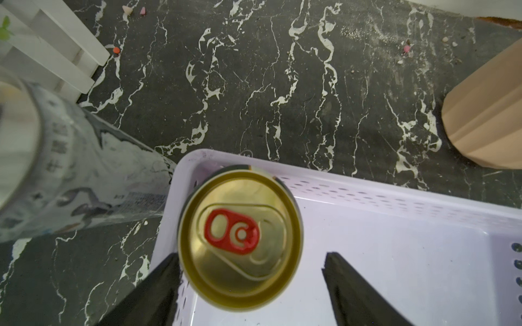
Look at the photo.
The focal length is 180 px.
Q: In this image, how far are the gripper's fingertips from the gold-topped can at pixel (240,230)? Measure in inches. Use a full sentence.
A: Measured at the fingertips, my distance to the gold-topped can at pixel (240,230) is 1.0 inches.
